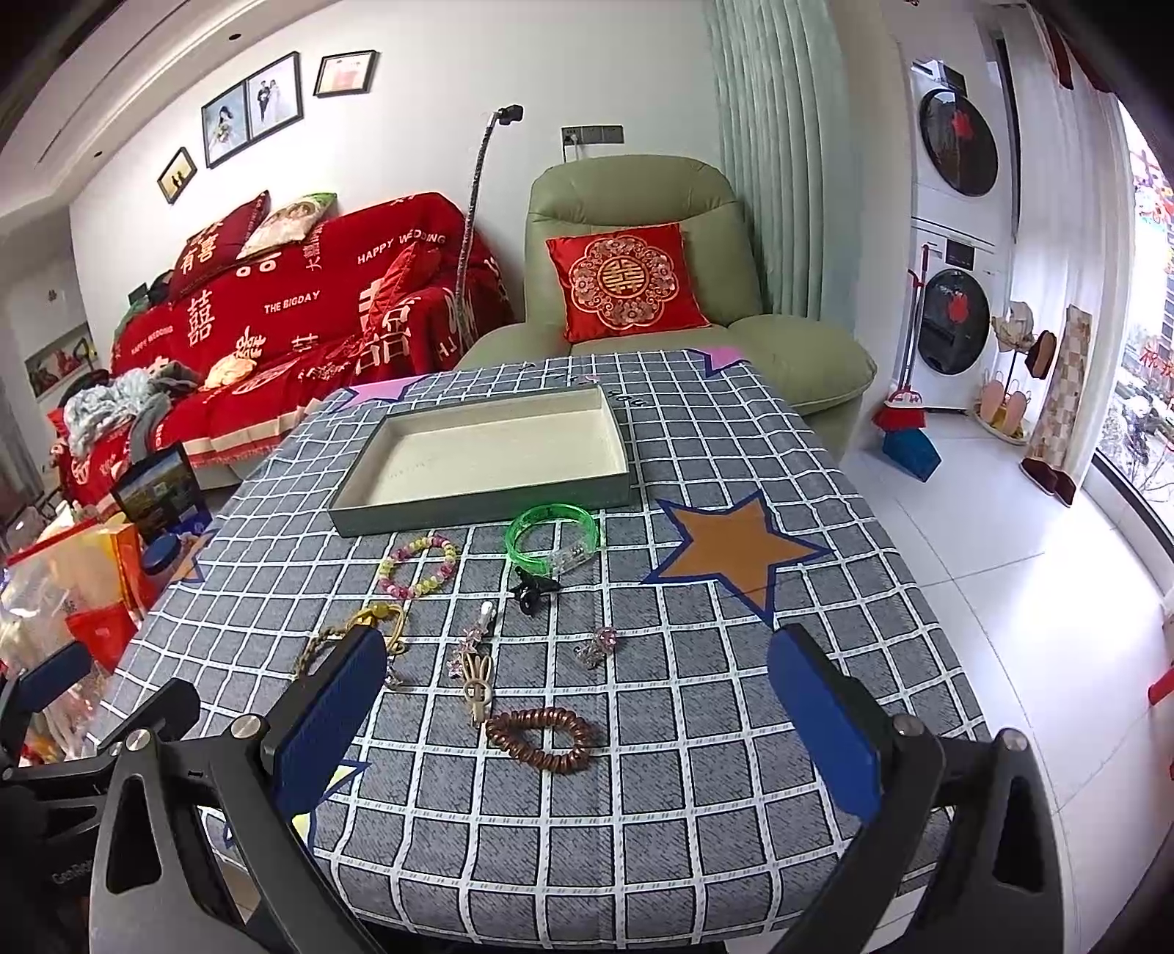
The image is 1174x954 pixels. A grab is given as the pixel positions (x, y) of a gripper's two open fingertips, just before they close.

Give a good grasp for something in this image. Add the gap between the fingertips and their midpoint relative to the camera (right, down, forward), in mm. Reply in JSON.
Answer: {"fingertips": [[527, 784], [553, 696]], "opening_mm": 60, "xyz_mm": [-19, 135, 233]}

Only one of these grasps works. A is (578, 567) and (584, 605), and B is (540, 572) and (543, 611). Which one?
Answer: B

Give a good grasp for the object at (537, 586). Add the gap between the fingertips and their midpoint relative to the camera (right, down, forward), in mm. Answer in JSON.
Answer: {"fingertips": [[504, 573], [558, 611]], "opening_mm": 58, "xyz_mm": [-32, 65, 322]}

